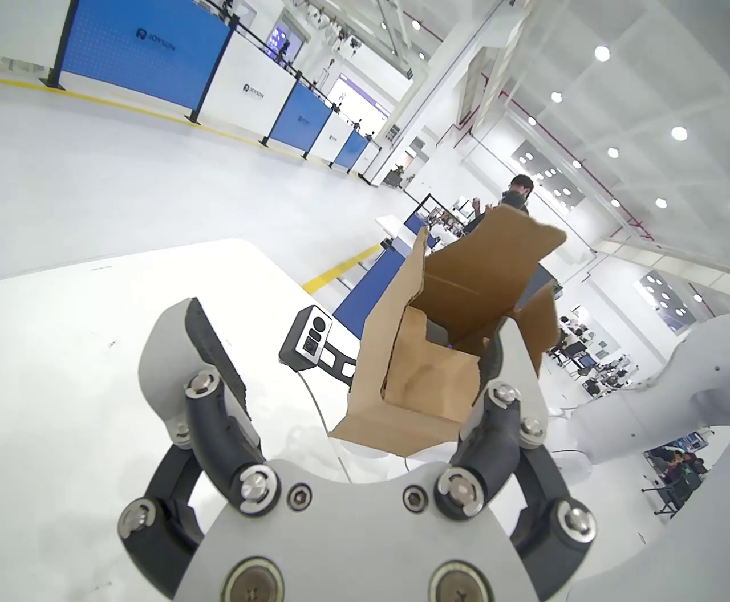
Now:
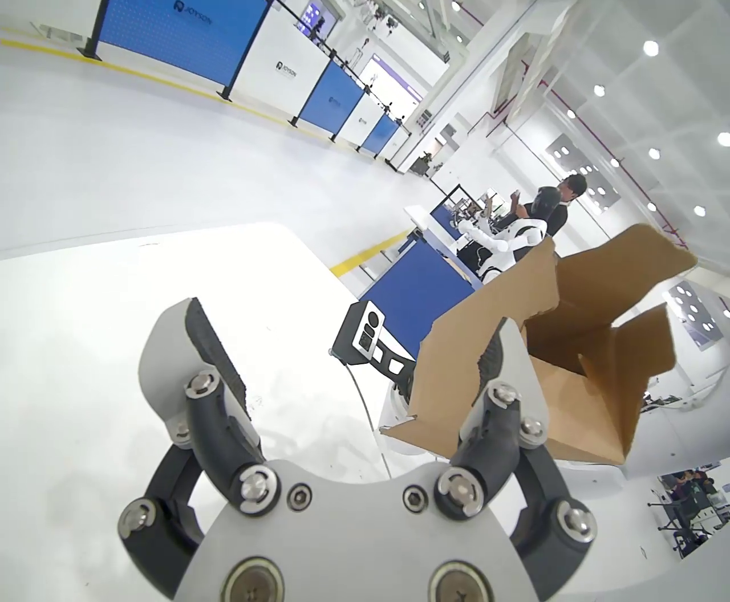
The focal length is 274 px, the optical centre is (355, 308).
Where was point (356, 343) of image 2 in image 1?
[299, 348]
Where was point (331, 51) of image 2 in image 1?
[296, 72]
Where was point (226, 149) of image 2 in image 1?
[196, 171]
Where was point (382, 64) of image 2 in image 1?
[349, 82]
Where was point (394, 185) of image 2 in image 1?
[369, 198]
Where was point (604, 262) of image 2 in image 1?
[480, 244]
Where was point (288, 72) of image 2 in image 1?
[256, 94]
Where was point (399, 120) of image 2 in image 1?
[369, 135]
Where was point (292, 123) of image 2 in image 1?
[263, 143]
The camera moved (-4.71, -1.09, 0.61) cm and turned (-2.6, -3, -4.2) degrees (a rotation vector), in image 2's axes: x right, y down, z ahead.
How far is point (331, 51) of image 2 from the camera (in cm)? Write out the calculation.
In image 1: (296, 72)
Lens distortion: too large to triangulate
Depth ~ 353.6 cm
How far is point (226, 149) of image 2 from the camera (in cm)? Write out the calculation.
In image 1: (196, 171)
Lens distortion: small
Corrected for the turn = (196, 171) rotated by (2.6, 3, 4.2) degrees = (222, 148)
Parallax in x = 222 - 226 = -4 px, too small to triangulate
Depth ~ 233.5 cm
